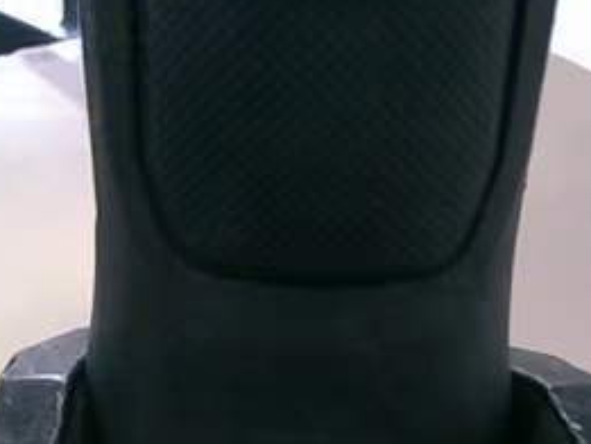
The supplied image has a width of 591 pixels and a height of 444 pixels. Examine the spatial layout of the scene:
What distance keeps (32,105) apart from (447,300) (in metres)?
0.59

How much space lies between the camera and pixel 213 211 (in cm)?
6.2

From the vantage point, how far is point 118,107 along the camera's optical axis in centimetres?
6.1

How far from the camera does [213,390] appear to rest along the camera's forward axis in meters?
0.07

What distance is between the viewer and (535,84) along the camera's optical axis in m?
0.07

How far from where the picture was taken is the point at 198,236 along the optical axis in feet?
0.21

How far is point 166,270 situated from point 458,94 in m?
0.02

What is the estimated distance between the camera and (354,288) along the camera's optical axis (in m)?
0.07

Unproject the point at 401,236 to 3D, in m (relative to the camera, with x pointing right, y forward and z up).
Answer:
(0.007, 0.064, -0.001)

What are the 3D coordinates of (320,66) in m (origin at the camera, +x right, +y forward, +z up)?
(0.001, 0.059, 0.010)

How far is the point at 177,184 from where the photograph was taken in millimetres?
62

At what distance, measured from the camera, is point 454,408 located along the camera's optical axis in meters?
0.07

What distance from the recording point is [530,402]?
0.08 metres

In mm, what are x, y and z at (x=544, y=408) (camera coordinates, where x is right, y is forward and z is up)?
(21, 77, -16)

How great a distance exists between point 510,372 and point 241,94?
0.04 meters
